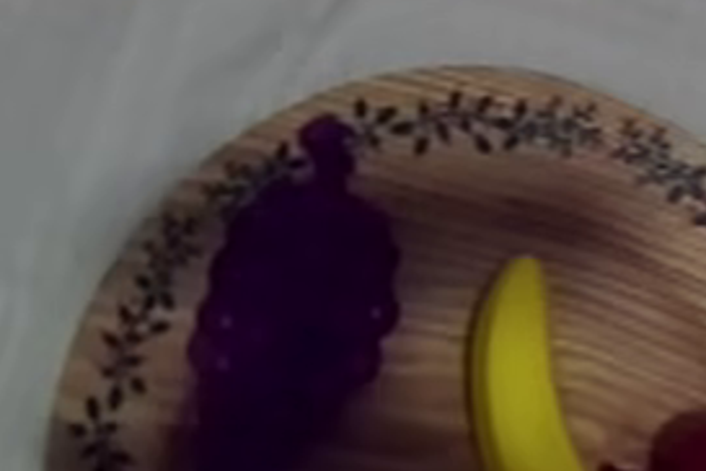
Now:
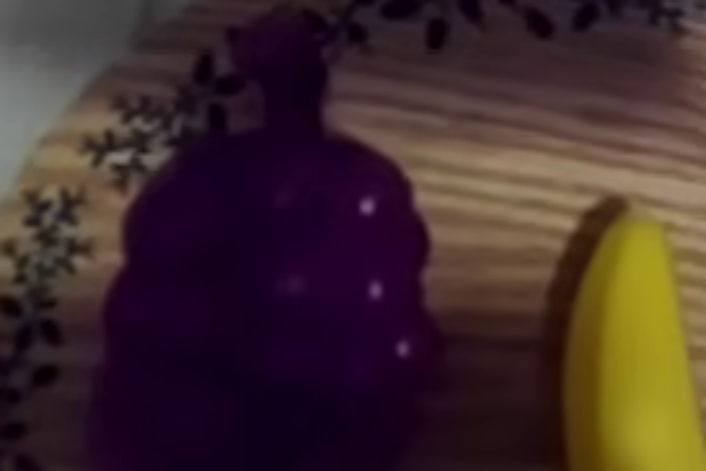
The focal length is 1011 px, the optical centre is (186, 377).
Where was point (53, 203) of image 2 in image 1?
[179, 221]
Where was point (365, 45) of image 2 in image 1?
[379, 148]
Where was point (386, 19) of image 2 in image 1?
[393, 134]
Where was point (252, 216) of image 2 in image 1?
[298, 222]
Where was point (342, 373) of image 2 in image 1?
[339, 315]
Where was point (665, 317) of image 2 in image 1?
[535, 310]
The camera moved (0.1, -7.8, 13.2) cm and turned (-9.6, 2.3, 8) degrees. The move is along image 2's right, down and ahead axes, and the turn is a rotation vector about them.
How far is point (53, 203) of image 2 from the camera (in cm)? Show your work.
Same point in image 1: (179, 221)
Lens distortion: small
Without the rotation = (179, 221) rotated by (9.6, -2.3, -8) degrees = (103, 47)
Parallax in y = 47 - 203 = -156 px
Pixels from centre = 47 - 377 = -330 px
Depth = (focal length * move down - pixels from centre * move ahead) / parallax = (1011 * (-7.8) - (-330) * 13.2) / (-156) = (-7885.8 - (-4356)) / (-156) = -3529.8 / (-156) = 22.6 cm
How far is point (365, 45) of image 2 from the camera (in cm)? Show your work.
Same point in image 1: (379, 148)
Lens distortion: too large to triangulate
Depth ~ 20.7 cm
